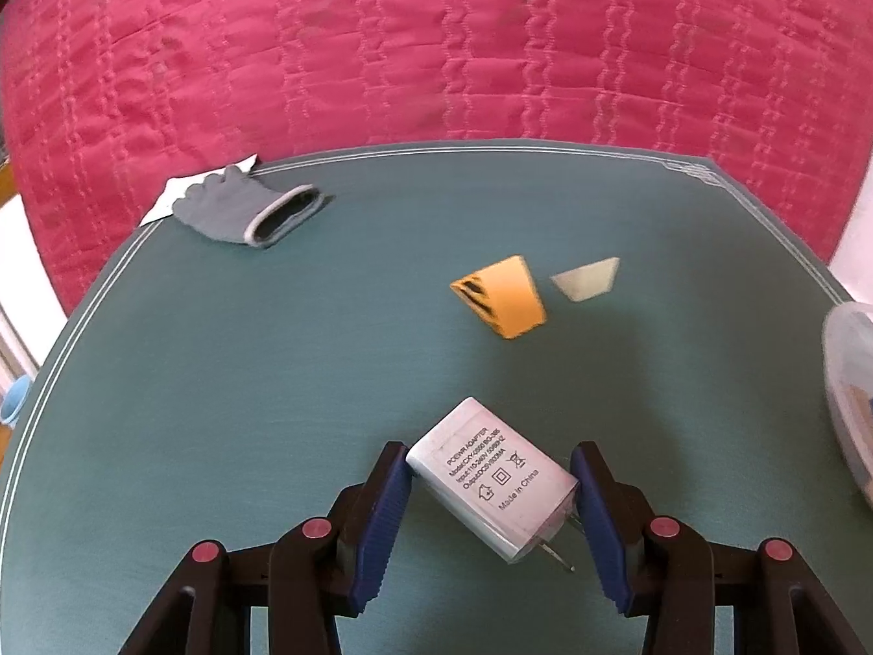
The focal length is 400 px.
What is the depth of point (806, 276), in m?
0.299
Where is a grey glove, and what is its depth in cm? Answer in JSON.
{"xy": [226, 207], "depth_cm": 29.5}
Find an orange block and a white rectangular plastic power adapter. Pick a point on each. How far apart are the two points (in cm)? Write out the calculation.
Orange block: at (500, 292), depth ≈ 21.9 cm
White rectangular plastic power adapter: at (508, 491), depth ≈ 10.2 cm
Gap in the image plane ≈ 6.8 cm
Depth gap = 21.9 - 10.2 = 11.7 cm
Straight-line distance = sqrt(gap in the image plane^2 + depth gap^2) = sqrt(6.8^2 + 11.7^2) = 13.5 cm
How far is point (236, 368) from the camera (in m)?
0.197
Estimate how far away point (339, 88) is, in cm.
37.9
